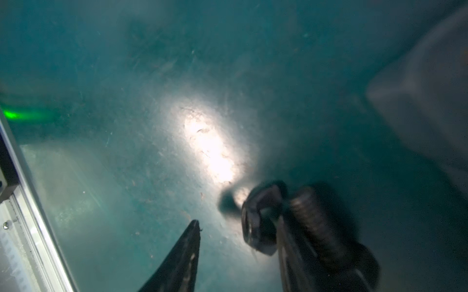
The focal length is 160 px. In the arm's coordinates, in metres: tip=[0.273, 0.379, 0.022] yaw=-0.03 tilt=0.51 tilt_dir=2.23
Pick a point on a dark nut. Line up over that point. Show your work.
Dark nut: at (258, 225)
Going straight down, the gripper lands at: (242, 233)
Error right in the image ≈ 0.010 m
Error up in the image ≈ 0.007 m
Image right, in the arm's axes = (cos(yaw), sin(yaw)) = (cos(-0.03), sin(-0.03)) = (1.000, -0.030)
Image up, in the arm's axes = (-sin(yaw), cos(yaw)) = (0.030, 1.000)
Move = error right × image right + error up × image up = 0.010 × (1.000, -0.030) + 0.007 × (0.030, 1.000) = (0.010, 0.007) m
Target = tip + move = (0.273, 0.379) + (0.010, 0.007) = (0.283, 0.386) m
Distance to move = √(0.010² + 0.007²) = 0.012 m
Lined up to begin with (within 0.02 m)? 0.012 < 0.02, so yes
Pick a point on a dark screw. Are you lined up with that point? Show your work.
Dark screw: at (315, 222)
Going straight down, the gripper lands at: (242, 233)
Error right in the image ≈ 0.037 m
Error up in the image ≈ 0.018 m
Image right, in the arm's axes = (cos(yaw), sin(yaw)) = (cos(-0.03), sin(-0.03)) = (1.000, -0.030)
Image up, in the arm's axes = (-sin(yaw), cos(yaw)) = (0.030, 1.000)
Move = error right × image right + error up × image up = 0.037 × (1.000, -0.030) + 0.018 × (0.030, 1.000) = (0.038, 0.017) m
Target = tip + move = (0.273, 0.379) + (0.038, 0.017) = (0.311, 0.396) m
Distance to move = √(0.038² + 0.017²) = 0.042 m
Lined up (within 0.02 m)? 0.042 ≥ 0.02, so no
